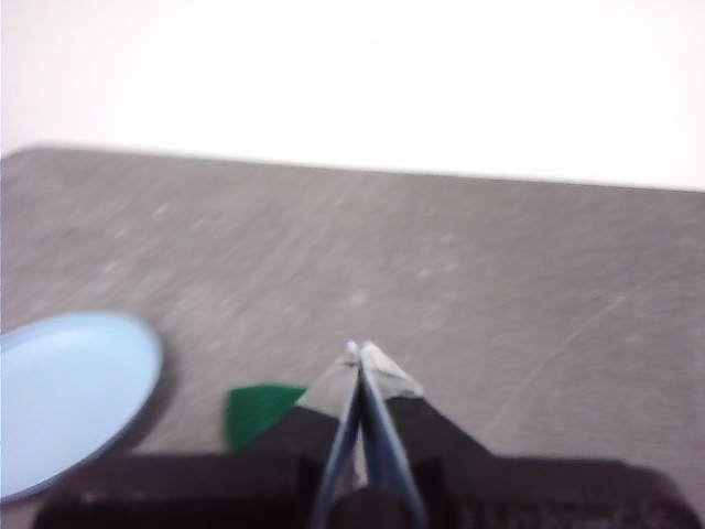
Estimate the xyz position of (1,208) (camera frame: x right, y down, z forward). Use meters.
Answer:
(-0.555, -0.084, 0.768)

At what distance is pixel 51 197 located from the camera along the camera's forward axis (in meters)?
0.792

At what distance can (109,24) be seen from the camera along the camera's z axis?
81.6cm

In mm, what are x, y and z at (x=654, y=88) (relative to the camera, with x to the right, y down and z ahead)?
(392, -233, 666)

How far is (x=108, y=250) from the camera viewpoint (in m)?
0.653

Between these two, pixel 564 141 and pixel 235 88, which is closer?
pixel 564 141

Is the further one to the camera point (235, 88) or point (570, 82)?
point (235, 88)

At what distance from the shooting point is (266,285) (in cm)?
57.6

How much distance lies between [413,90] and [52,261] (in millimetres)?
551

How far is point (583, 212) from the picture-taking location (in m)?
0.685

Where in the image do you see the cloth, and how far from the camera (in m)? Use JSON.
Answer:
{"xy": [259, 410], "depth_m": 0.382}

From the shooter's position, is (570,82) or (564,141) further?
(564,141)

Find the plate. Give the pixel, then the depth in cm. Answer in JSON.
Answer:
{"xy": [67, 392], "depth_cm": 45.0}

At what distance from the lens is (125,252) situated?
646 mm

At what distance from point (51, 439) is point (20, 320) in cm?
19.6

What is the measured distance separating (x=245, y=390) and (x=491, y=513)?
37.0 cm

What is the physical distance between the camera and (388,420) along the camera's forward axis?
91mm

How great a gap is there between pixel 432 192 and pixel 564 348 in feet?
1.157

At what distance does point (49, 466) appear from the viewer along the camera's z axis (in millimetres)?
386
